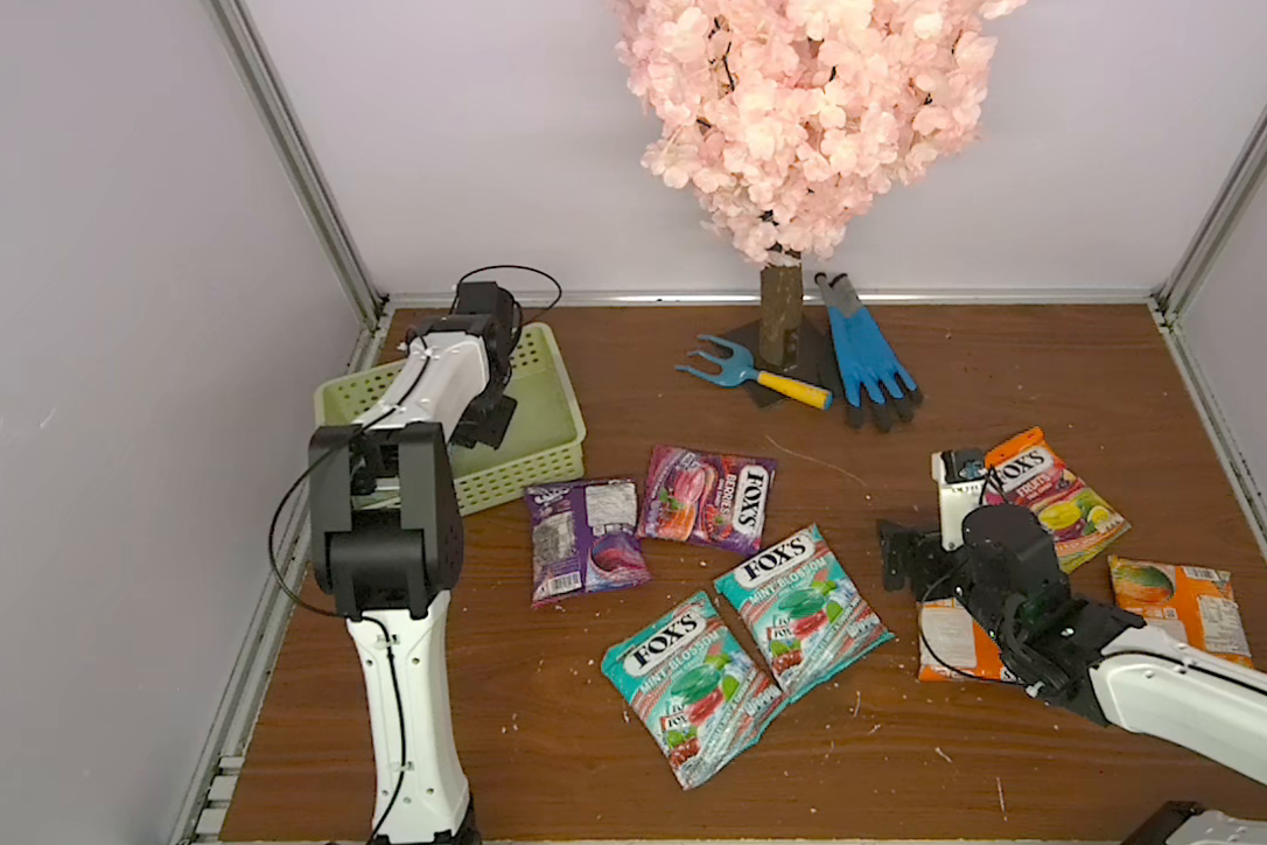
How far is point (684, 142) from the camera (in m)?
0.789
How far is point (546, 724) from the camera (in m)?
0.864
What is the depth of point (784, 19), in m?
0.670
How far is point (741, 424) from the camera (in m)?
1.106
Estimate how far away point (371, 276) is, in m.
1.244
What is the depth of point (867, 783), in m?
0.817
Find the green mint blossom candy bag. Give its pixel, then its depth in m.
(804, 616), 0.908 m
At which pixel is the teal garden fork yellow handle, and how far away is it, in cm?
(732, 375), 114.1 cm
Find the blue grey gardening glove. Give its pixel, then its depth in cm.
(869, 377), 111.7 cm
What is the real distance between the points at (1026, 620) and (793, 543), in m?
0.341
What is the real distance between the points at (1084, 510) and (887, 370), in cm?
29.5
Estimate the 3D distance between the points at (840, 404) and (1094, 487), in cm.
31.9
